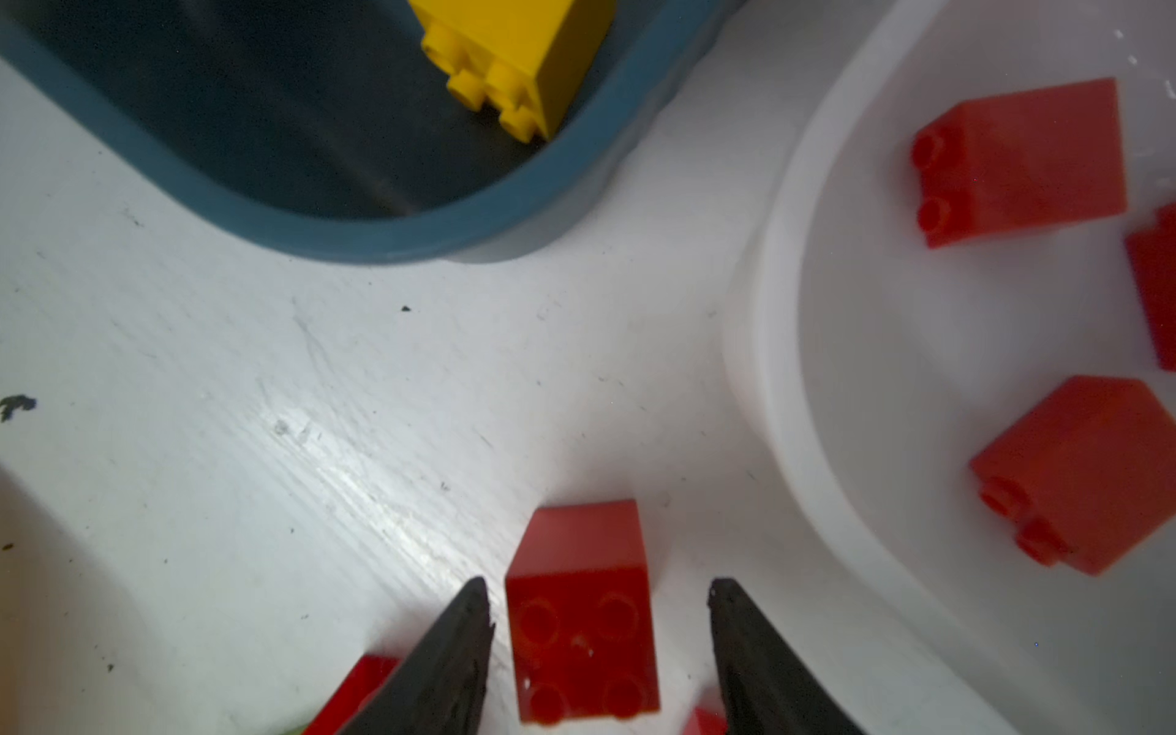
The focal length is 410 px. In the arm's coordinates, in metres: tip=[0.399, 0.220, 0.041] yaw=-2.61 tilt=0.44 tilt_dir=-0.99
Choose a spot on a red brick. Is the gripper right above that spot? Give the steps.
Red brick: pixel (582, 637)
Spot straight below the gripper: (590, 601)
Offset right in the picture ~ -0.002 m
Offset up in the picture ~ -0.003 m
Picture right, in the arm's axes = (cos(yaw), sin(yaw)) = (cos(-2.61), sin(-2.61)) = (-0.862, -0.507)
Picture up, in the arm's axes = (-sin(yaw), cos(yaw)) = (0.507, -0.862)
Move = offset right * picture right + offset up * picture up = -0.002 * (-0.862, -0.507) + (-0.003) * (0.507, -0.862) = (0.000, 0.004) m
Target = tip + move = (0.399, 0.220) + (0.000, 0.004) = (0.399, 0.224) m
Length of the move = sqrt(0.000**2 + 0.004**2) = 0.004 m
Lined up (within 0.02 m)? 0.004 < 0.02, so yes
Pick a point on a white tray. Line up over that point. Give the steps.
White tray: pixel (773, 381)
Spot straight below the gripper: (590, 601)
Offset right in the picture ~ 0.028 m
Offset up in the picture ~ 0.050 m
Picture right, in the arm's axes = (cos(yaw), sin(yaw)) = (cos(-2.61), sin(-2.61)) = (-0.862, -0.507)
Picture up, in the arm's axes = (-sin(yaw), cos(yaw)) = (0.507, -0.862)
Move = offset right * picture right + offset up * picture up = 0.028 * (-0.862, -0.507) + 0.050 * (0.507, -0.862) = (0.001, -0.057) m
Target = tip + move = (0.399, 0.220) + (0.001, -0.057) = (0.400, 0.163) m
Length of the move = sqrt(0.001**2 + (-0.057)**2) = 0.057 m
Lined up before the move (within 0.02 m)? 0.057 >= 0.02, so no
